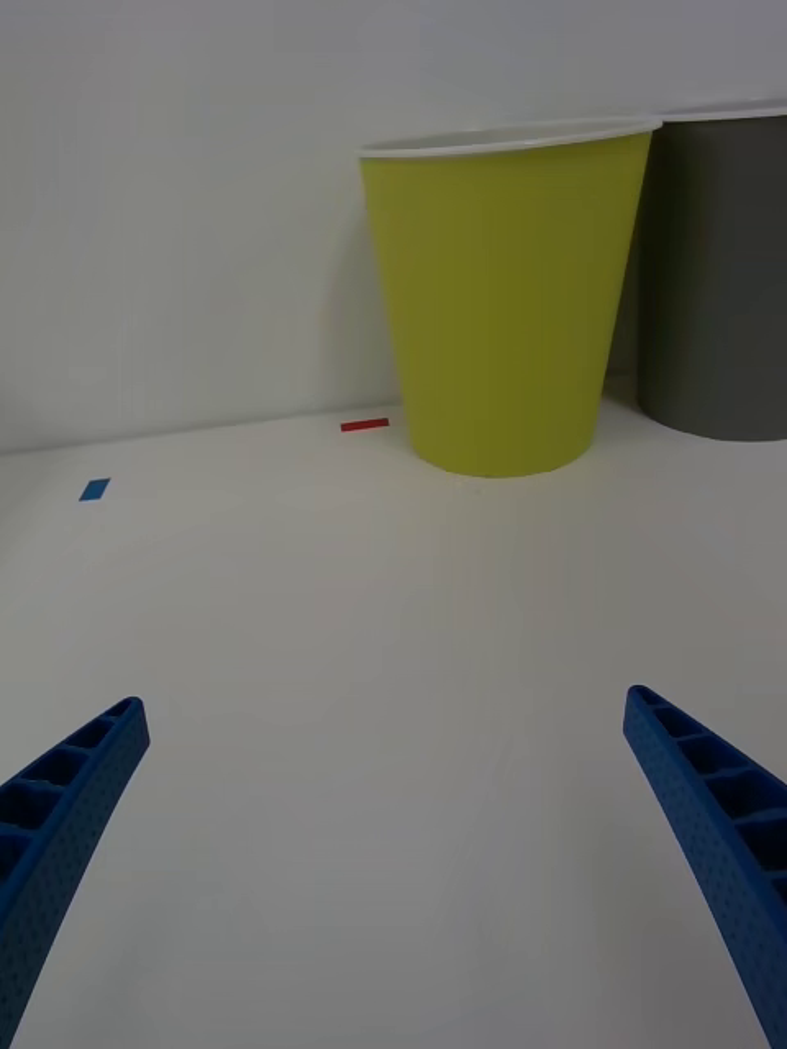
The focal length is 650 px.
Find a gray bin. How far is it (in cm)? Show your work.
Pixel: (714, 208)
Edge pixels: (712, 112), (712, 436)
Size in pixels = 436 - 112 = 324 px
Actual size: about 23.0 cm
Depth = focal length * actual size / size in pixels = 650 * 23.0 / 324 = 46.1 cm
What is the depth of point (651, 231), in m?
0.488
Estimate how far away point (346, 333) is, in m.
0.607
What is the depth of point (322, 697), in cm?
33.7
